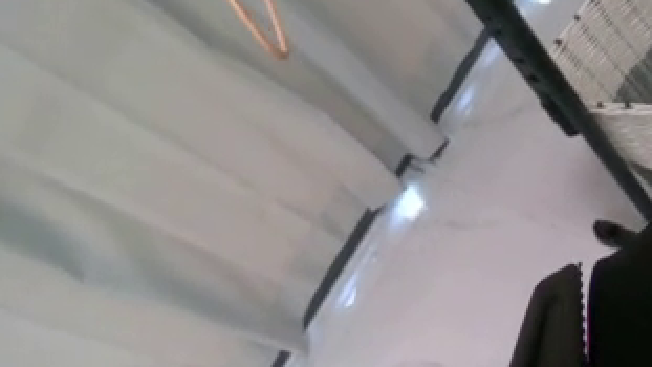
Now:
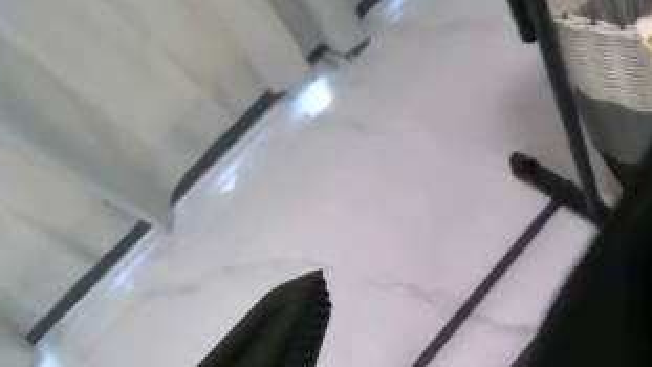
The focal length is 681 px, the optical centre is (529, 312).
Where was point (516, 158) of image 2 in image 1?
[599, 225]
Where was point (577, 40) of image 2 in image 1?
[618, 123]
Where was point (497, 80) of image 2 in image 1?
[567, 157]
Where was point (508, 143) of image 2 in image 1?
[588, 213]
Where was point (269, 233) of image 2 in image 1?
[389, 340]
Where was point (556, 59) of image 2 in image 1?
[604, 143]
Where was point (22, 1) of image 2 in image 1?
[155, 191]
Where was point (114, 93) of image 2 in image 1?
[240, 245]
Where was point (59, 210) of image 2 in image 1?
[215, 355]
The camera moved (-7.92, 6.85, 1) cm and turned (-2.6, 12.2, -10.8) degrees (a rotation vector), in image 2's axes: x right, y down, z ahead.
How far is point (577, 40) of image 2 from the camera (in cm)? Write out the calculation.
Same point in image 1: (618, 123)
Lens distortion: small
Corrected for the turn = (618, 123) rotated by (2.6, -12.2, 10.8) degrees = (510, 98)
Disparity in x = 510 - 577 = -67 px
Pixels from centre = 510 - 529 = -19 px
Depth = (focal length · move right - pixels from centre · move ahead) / disparity = (681 · (-7.92) - (-19) · 1) / (-67) = (-5393.52 - (-19)) / (-67) = -5374.52 / (-67) = 80.2 cm
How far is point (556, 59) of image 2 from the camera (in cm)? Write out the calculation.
Same point in image 1: (604, 143)
Lens distortion: small
Corrected for the turn = (604, 143) rotated by (2.6, -12.2, 10.8) degrees = (493, 114)
Disparity in x = 493 - 556 = -63 px
Pixels from centre = 493 - 529 = -36 px
Depth = (focal length · move right - pixels from centre · move ahead) / disparity = (681 · (-7.92) - (-36) · 1) / (-63) = (-5393.52 - (-36)) / (-63) = -5357.52 / (-63) = 85.0 cm
